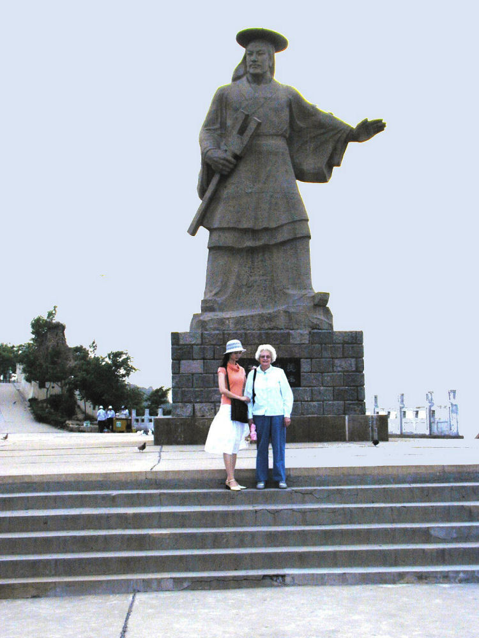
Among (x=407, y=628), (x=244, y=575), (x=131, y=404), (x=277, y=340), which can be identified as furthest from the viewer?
(x=131, y=404)

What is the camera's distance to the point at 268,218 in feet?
42.6

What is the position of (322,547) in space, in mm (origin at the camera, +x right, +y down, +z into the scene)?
(656, 1816, 6137)

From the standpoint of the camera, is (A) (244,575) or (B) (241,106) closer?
(A) (244,575)

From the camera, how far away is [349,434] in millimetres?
12125

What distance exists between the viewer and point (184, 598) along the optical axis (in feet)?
18.0

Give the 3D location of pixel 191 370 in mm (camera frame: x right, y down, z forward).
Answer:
(-758, 829, 12328)

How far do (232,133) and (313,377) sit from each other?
4347 mm

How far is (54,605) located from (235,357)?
2.77 metres

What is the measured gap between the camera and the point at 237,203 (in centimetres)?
1315

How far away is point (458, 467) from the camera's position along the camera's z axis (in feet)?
23.2

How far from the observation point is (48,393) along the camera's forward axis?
60.6 meters

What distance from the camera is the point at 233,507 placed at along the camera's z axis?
21.6ft

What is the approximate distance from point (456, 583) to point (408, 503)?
105 cm

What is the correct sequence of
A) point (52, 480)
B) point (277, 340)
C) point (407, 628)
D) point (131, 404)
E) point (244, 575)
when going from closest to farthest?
1. point (407, 628)
2. point (244, 575)
3. point (52, 480)
4. point (277, 340)
5. point (131, 404)

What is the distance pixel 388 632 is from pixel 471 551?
1675 mm

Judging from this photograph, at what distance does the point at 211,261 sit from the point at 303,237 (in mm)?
1614

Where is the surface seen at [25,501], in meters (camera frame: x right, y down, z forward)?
(-1.83, 1.56, 6.61)

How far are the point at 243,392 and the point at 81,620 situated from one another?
8.98ft

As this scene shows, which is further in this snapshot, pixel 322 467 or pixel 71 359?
pixel 71 359

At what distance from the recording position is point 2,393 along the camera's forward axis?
68.9 m

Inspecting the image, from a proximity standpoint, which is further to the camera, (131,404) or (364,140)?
(131,404)

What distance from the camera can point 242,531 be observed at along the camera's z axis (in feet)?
20.4
